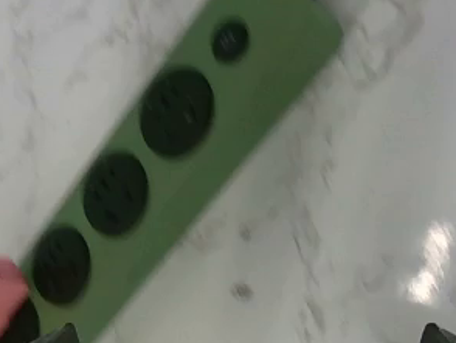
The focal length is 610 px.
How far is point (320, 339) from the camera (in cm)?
24.1
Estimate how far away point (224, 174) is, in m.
0.250
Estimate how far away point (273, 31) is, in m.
0.222
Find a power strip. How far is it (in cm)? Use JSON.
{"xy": [259, 41], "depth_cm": 22.5}
